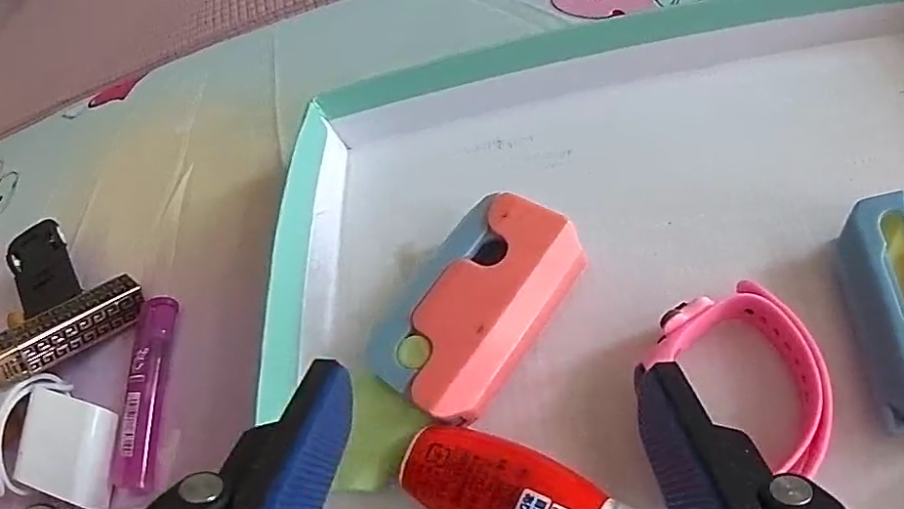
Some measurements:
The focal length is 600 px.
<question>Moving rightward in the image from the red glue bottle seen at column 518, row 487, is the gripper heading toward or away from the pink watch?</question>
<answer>toward</answer>
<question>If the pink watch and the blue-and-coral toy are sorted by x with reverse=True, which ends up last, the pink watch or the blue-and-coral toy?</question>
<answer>the blue-and-coral toy</answer>
